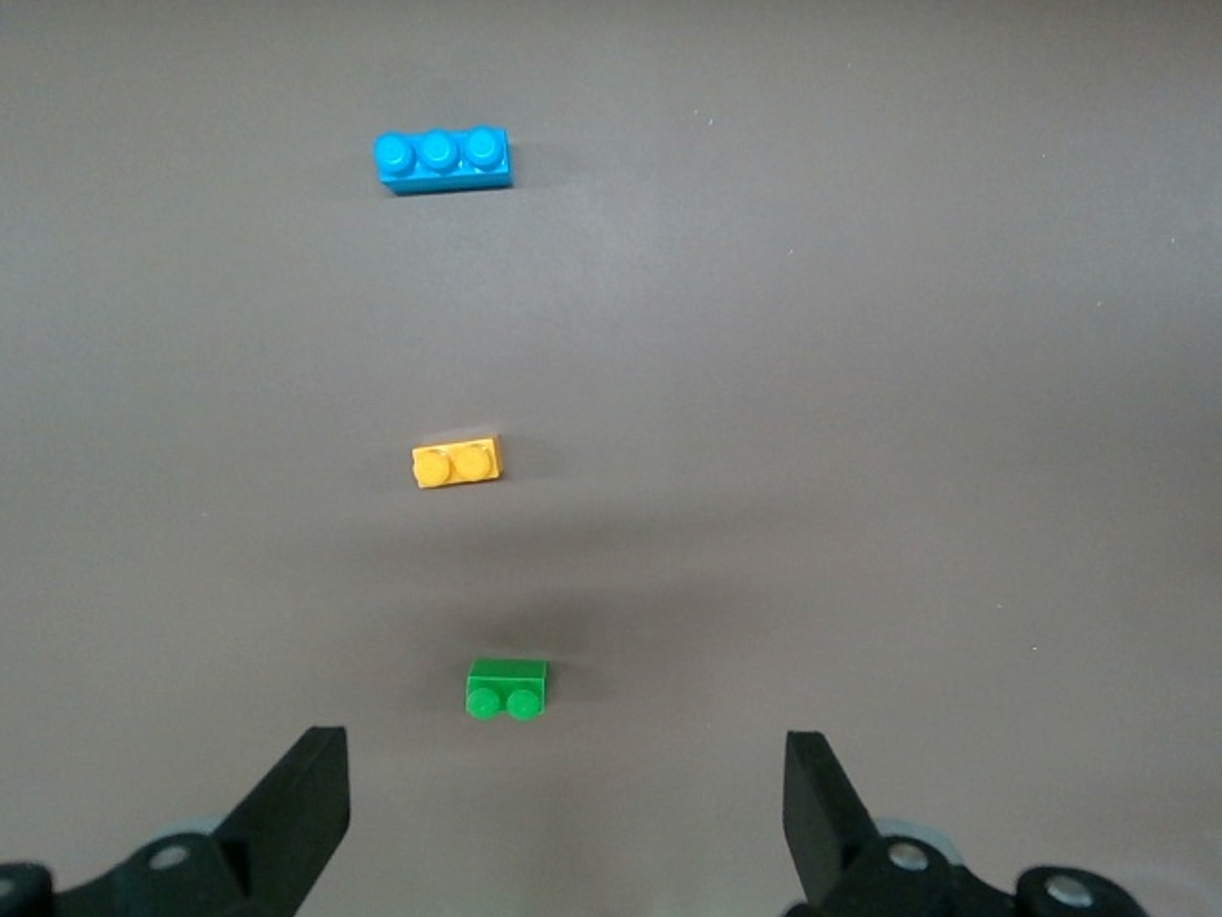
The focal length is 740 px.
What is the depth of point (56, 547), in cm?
59.8
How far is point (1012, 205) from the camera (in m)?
0.601
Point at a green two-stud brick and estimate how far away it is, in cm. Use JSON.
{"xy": [506, 690], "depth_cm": 59.9}
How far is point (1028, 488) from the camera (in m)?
0.638
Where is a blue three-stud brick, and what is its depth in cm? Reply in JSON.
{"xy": [443, 157], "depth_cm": 52.2}
